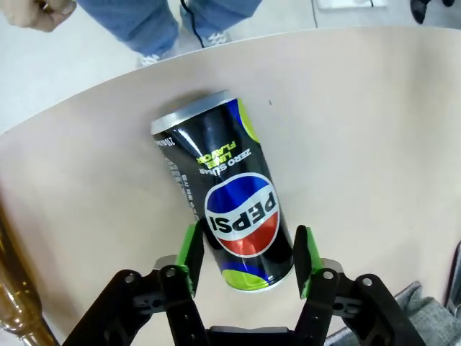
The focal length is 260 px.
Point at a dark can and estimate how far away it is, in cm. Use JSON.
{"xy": [207, 140], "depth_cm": 12.8}
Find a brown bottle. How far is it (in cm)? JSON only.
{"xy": [24, 298], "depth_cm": 14.4}
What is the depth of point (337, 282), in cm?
9.6
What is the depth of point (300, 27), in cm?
98.7
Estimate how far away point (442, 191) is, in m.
0.231
